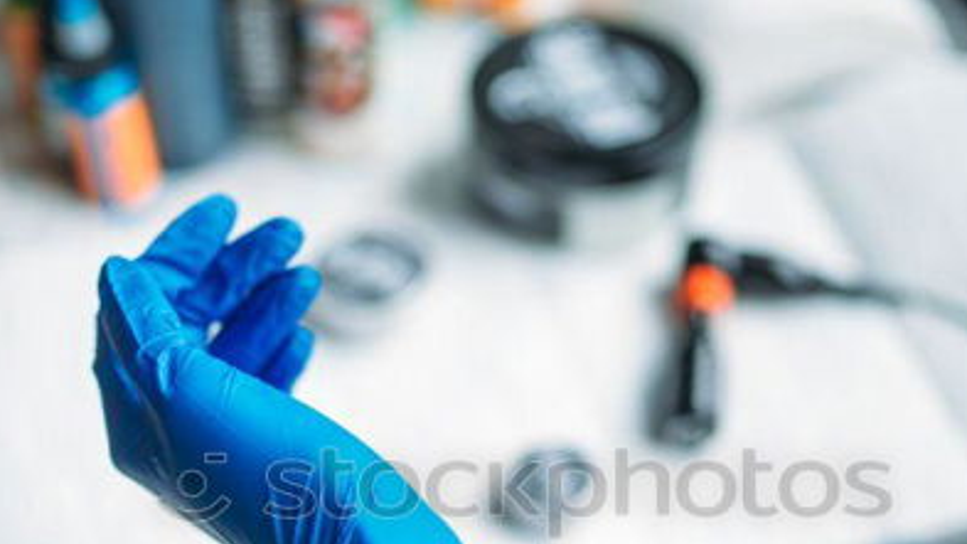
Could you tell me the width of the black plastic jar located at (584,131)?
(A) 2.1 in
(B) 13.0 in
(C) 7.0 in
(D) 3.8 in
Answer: D
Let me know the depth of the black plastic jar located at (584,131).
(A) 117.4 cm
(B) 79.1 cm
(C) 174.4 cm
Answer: B
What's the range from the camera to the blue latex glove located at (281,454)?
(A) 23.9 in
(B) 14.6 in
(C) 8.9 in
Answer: A
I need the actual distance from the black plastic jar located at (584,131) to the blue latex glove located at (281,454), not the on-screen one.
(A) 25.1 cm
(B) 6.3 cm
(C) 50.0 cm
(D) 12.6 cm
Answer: A
